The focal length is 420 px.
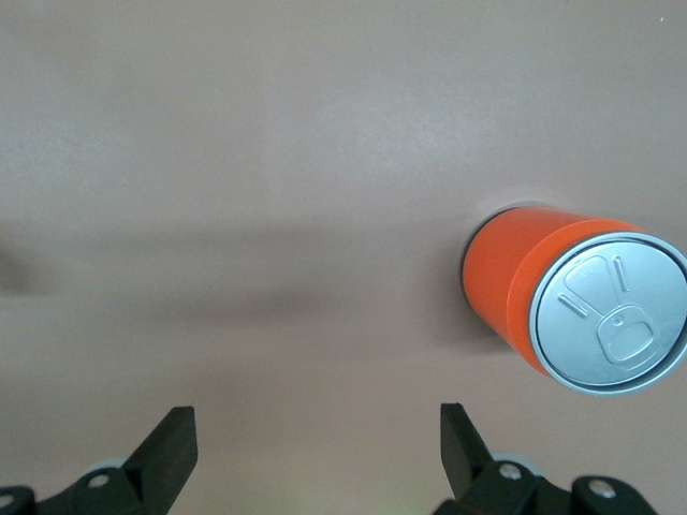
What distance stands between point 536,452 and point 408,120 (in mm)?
545

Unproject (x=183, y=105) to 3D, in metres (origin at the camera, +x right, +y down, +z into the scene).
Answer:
(-0.216, -0.203, 0.546)

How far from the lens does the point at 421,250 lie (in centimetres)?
58.7

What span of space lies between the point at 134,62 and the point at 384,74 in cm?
32.6

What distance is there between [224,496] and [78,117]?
23.89 inches

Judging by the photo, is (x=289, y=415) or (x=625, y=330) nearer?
(x=625, y=330)

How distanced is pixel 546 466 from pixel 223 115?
719mm

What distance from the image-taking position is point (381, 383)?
2.058ft

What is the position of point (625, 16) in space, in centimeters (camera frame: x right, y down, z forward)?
(35.6, -31.0, 52.6)

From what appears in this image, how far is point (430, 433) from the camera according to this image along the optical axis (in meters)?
0.645

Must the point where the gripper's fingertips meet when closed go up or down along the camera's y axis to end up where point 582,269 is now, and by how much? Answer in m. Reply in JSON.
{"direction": "up", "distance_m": 0.050}

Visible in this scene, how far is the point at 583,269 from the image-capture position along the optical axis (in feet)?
1.263

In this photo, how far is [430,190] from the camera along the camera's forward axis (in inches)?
22.42

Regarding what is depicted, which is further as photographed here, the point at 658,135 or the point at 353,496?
the point at 353,496

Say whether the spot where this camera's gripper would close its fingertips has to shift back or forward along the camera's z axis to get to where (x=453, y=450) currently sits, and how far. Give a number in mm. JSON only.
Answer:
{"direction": "back", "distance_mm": 29}

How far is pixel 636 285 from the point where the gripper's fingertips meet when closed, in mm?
362

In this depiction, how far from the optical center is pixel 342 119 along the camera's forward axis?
0.551 m

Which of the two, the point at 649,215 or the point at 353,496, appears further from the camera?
the point at 353,496

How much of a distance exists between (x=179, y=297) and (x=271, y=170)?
22.8 centimetres

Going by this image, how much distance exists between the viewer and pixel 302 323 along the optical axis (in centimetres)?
60.8

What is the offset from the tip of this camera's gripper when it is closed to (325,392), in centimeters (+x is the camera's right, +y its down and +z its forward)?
(-2.0, 14.2, 46.6)

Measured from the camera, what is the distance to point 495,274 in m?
0.473

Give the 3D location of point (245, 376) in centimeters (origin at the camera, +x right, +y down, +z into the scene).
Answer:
(-15.2, 17.6, 62.4)

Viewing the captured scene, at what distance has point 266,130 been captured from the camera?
55.3 cm

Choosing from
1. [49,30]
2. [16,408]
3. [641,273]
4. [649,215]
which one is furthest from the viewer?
[16,408]

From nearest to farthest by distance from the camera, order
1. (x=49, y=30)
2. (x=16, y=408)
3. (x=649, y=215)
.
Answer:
(x=49, y=30) < (x=649, y=215) < (x=16, y=408)

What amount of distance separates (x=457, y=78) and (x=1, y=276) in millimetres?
693
